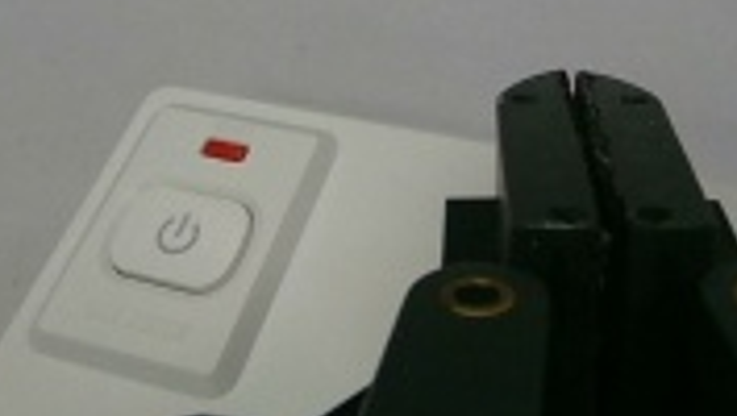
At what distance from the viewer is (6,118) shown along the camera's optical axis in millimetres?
176

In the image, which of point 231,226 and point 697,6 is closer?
point 231,226

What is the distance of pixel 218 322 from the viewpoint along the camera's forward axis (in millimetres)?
116

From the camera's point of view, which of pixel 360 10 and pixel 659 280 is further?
pixel 360 10

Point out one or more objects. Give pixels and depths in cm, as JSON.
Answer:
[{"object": "red light", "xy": [226, 151], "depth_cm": 12.8}, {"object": "power button", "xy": [176, 230], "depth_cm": 12.3}, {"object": "strip", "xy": [335, 314], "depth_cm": 11.4}]

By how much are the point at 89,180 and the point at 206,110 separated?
0.04 m

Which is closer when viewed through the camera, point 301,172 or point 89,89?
point 301,172

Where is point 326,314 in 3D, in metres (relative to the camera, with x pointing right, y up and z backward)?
(-0.005, -0.013, -0.114)

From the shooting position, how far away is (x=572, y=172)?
83mm

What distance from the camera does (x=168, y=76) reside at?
0.567 ft

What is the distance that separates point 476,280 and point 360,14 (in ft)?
0.35

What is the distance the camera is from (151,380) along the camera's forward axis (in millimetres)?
115

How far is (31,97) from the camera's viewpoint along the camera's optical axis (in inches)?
6.97

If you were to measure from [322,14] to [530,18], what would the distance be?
4.0cm

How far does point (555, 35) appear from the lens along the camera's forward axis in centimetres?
15.9

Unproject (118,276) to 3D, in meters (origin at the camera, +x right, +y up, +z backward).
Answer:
(-0.031, -0.008, -0.123)

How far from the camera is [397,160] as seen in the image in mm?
122

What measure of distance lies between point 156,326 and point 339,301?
23 mm
